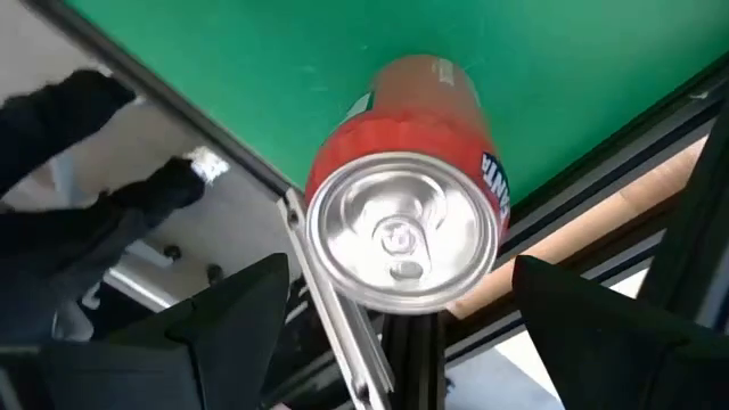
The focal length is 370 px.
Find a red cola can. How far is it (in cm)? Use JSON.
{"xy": [408, 186], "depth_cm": 10.3}
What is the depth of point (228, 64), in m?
0.22
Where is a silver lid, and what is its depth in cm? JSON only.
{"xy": [403, 228], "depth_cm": 10.8}
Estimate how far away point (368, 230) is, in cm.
11.2
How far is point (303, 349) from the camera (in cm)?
38.9
